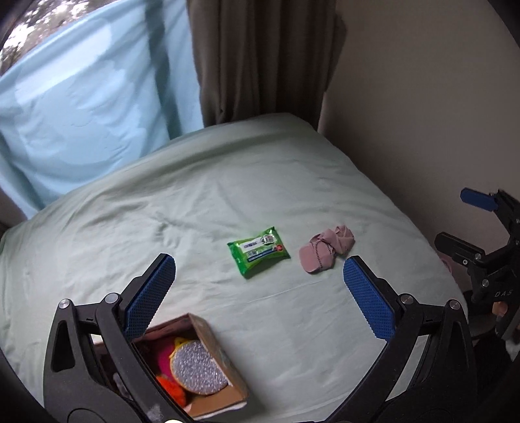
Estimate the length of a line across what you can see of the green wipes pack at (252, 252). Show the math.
Real size ≈ 10.9 cm
Opposite edges: (235, 260), (281, 240)
Size in pixels = √((281 − 235)² + (260 − 240)²) = 50 px
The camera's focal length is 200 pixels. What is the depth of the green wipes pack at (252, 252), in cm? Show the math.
Distance from the camera = focal length × real size / size in pixels = 200 × 10.9 / 50 = 43.6 cm
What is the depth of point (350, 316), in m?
0.335
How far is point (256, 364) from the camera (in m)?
0.283
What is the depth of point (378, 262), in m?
0.405
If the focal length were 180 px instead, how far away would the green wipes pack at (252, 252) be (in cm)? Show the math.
Distance from the camera = focal length × real size / size in pixels = 180 × 10.9 / 50 = 39.2 cm
